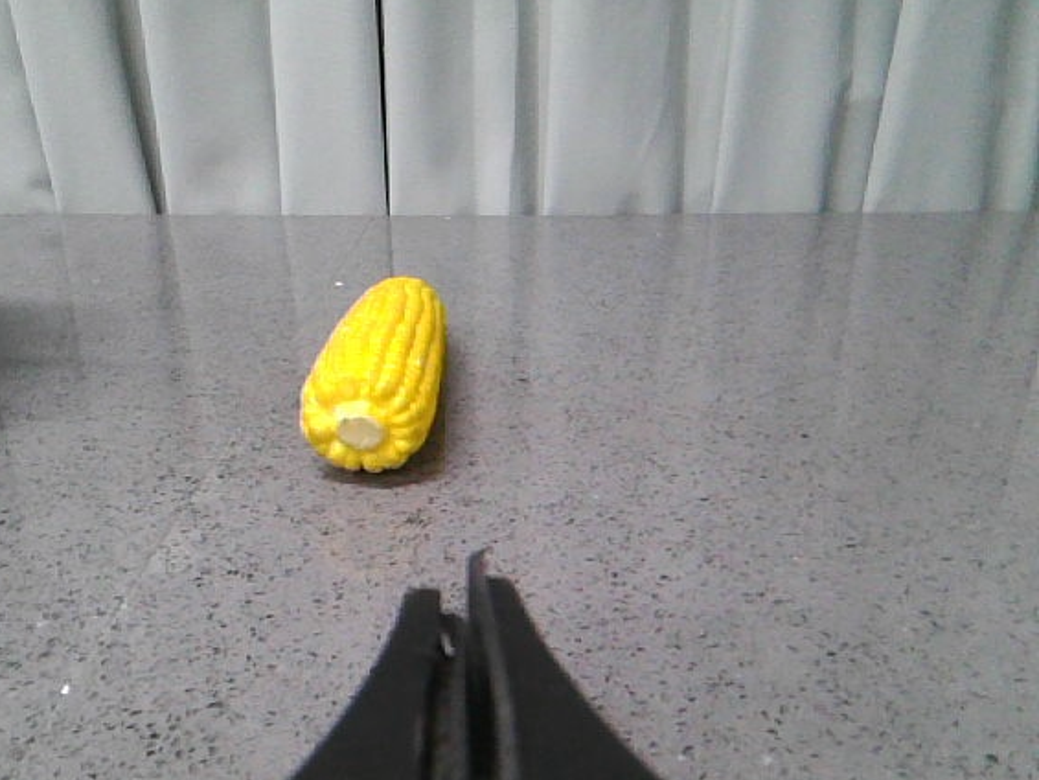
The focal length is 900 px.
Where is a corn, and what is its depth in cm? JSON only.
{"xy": [374, 372], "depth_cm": 32.9}
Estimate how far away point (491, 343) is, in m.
0.479
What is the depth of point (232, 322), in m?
0.517
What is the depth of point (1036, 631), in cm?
25.8
